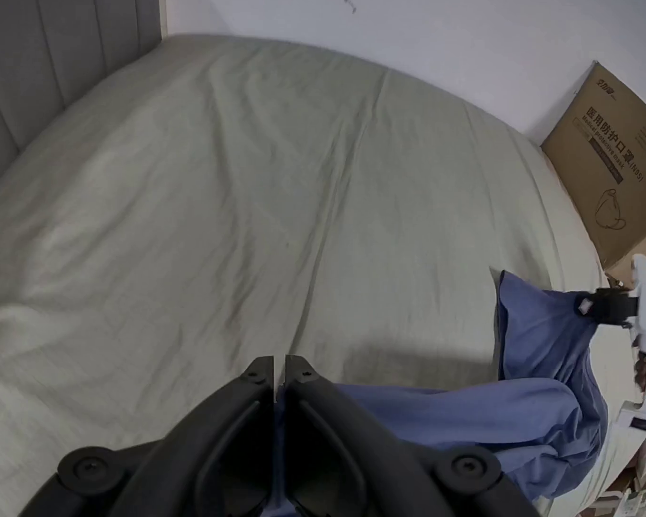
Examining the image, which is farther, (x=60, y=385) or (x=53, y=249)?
(x=53, y=249)

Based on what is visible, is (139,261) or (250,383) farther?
(139,261)

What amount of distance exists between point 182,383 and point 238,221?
0.18m

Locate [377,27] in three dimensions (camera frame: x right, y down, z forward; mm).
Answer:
(199, -695, 619)

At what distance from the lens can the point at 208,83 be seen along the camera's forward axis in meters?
0.42

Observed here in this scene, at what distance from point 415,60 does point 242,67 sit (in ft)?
1.89

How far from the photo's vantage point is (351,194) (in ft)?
1.14

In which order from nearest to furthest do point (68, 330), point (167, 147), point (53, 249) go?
point (68, 330)
point (53, 249)
point (167, 147)

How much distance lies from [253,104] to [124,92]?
0.28 metres

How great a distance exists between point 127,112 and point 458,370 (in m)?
0.62

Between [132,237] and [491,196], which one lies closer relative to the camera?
[132,237]

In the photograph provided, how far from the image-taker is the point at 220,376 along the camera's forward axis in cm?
20.4

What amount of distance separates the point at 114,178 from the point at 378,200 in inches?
13.99

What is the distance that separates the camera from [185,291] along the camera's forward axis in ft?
0.76

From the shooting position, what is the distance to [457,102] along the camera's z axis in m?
0.71

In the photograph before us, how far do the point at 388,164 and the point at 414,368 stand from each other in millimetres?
300

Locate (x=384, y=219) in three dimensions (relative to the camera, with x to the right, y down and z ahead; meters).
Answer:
(0.080, -0.049, 0.341)

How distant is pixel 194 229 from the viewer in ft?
0.86

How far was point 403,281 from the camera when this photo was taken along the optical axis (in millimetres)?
302

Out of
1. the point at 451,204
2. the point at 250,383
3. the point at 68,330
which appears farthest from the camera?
the point at 451,204

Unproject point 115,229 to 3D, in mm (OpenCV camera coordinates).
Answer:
(-228, -31, 236)

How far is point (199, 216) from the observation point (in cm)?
27.3

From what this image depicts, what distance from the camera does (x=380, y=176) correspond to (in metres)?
0.39
